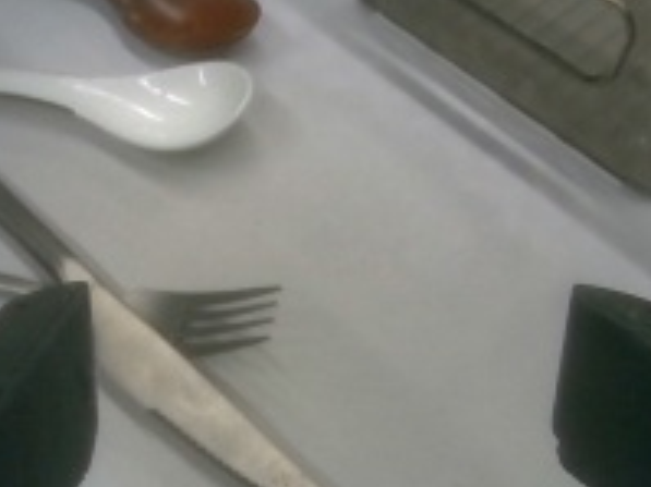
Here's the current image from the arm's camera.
Along the viewing direction, how far away is the fork seen at [168, 312]?
A. 22.6cm B. 48.4cm
A.
Along the viewing direction, how far away is the spot at [544, 197]?
A. 25.6cm B. 44.1cm
A.
Along the viewing direction, how far away is the serrated knife seen at [204, 413]?
A. 9.5cm B. 43.4cm C. 20.3cm D. 4.4cm
C.
Along the viewing direction, how far away is the spot at [400, 112]?
A. 41.8cm B. 63.5cm C. 27.6cm
C.
